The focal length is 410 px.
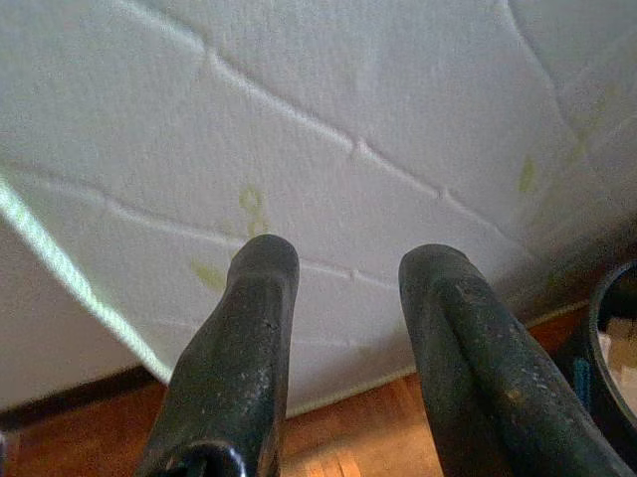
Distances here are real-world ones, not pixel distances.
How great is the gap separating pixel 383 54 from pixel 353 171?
0.268 ft

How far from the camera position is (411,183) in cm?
31.3

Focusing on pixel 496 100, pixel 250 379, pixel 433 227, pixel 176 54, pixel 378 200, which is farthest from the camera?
pixel 433 227

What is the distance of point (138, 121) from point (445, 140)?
0.657 ft

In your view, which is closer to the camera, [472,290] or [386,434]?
[472,290]

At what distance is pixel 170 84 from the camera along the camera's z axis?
201 millimetres

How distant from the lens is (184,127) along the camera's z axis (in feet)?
0.72

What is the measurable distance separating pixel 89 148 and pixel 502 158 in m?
0.29

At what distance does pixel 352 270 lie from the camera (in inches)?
14.83

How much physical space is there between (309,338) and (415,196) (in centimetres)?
21.3

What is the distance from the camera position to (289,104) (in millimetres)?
229

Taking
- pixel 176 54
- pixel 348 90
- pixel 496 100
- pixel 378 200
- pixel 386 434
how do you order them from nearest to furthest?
pixel 176 54
pixel 348 90
pixel 496 100
pixel 378 200
pixel 386 434

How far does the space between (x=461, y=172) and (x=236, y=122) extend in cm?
18.7

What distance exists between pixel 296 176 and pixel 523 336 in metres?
0.22

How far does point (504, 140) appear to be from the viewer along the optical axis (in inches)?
12.27

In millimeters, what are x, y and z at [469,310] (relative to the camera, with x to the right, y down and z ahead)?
(25, 12, 67)

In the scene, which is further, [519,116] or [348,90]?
[519,116]

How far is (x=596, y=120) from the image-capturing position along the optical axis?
333 millimetres

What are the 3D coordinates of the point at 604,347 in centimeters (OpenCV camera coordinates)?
(36.2, 13.8, 51.0)

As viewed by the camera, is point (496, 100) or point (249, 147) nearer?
point (249, 147)

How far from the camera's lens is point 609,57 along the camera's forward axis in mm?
284

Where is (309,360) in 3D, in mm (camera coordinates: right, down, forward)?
(-13, 151, 503)

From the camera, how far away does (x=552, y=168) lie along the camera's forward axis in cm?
36.3
